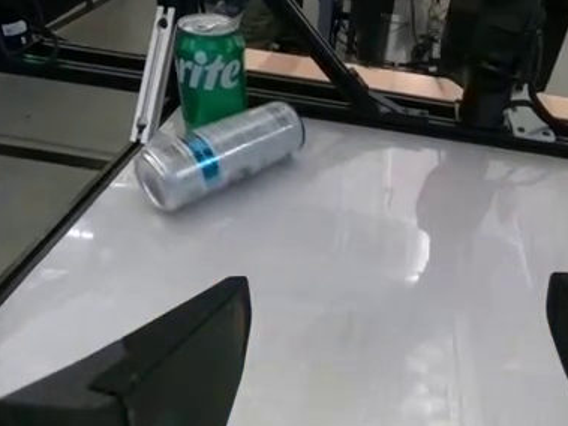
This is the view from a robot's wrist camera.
Say how far the spot at pixel (210, 257) is from the spot at pixel (408, 56). Give it in metres. 2.590
Using depth, how far is the spot at pixel (534, 135) from the spot at pixel (173, 87) (metres)? 0.425
Is the separation between the spot at pixel (534, 135) and the camera under 0.3 meters? nope
Is the spot at pixel (210, 257) less than 0.9 meters from the camera? yep
